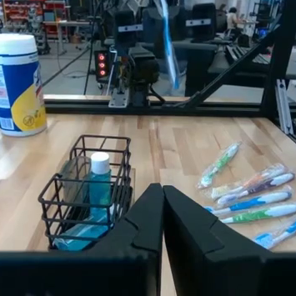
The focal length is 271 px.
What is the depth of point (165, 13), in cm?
47.3
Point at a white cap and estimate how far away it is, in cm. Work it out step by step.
Pixel: (99, 165)
Endpoints: (100, 152), (100, 174)
Size in pixels = 174 - 152 = 22 px
Real size ~ 3.0 cm
Distance = focal length * real size / size in pixels = 271 * 3.0 / 22 = 37.0 cm
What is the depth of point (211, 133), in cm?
67.5
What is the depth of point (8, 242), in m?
0.35
